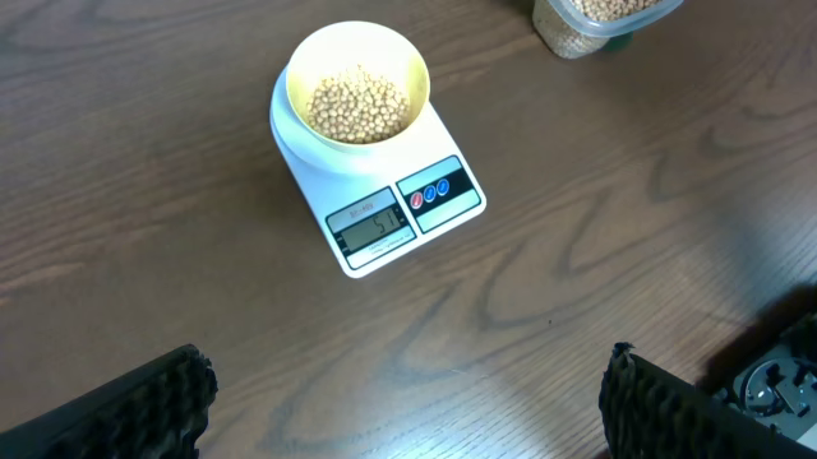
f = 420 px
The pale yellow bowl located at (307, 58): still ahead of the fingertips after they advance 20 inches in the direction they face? No
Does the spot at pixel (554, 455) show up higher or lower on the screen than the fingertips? Lower
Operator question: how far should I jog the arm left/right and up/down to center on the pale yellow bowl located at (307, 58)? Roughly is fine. 4 inches left, 2 inches up
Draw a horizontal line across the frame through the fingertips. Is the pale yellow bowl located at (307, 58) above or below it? Above
